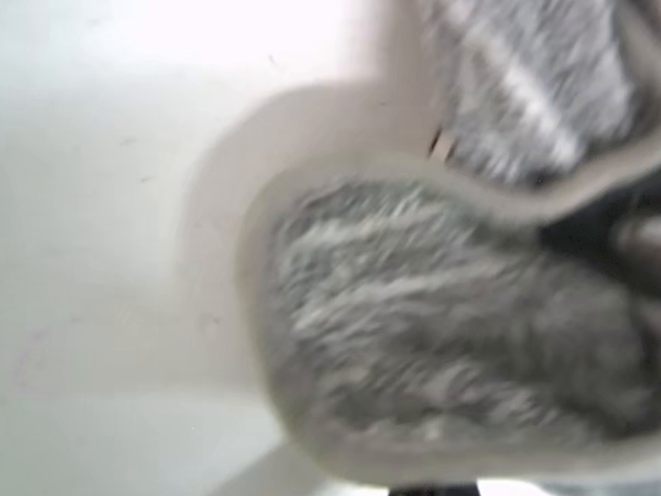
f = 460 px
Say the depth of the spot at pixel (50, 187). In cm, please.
8.7cm
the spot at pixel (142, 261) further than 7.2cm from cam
yes
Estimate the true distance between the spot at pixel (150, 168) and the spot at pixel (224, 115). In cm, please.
1.5cm
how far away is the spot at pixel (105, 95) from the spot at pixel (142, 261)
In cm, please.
2.7cm
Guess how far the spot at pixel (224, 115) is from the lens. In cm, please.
8.7cm
